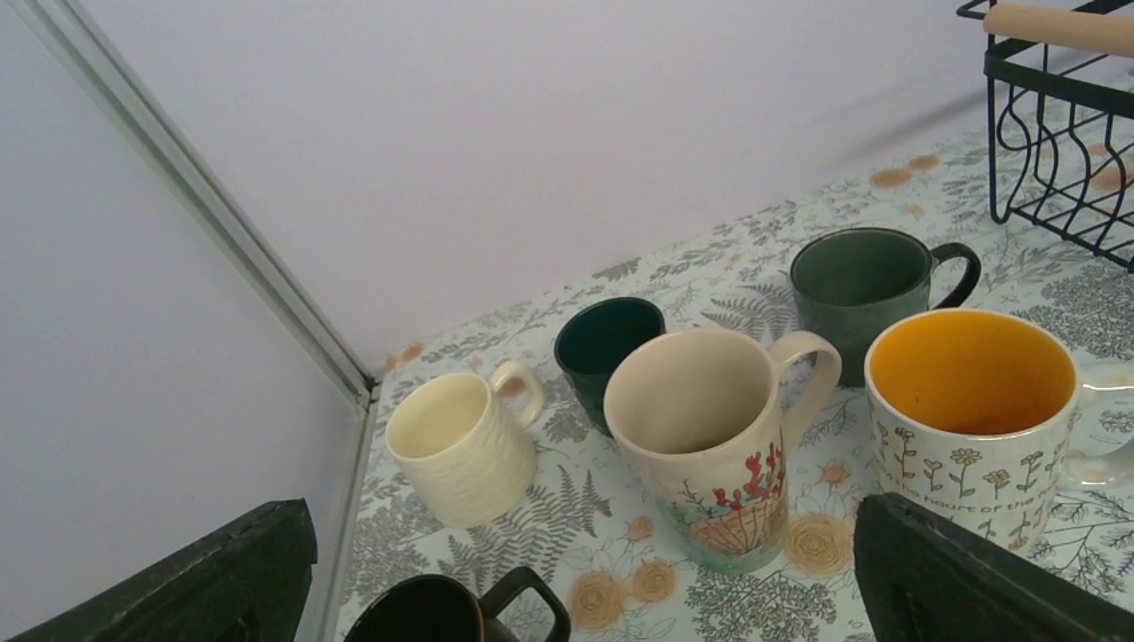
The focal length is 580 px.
How long would a straight line from the cream mug at (702, 431) to the dark mug at (864, 268) be? No need to be exact.
Answer: around 20 centimeters
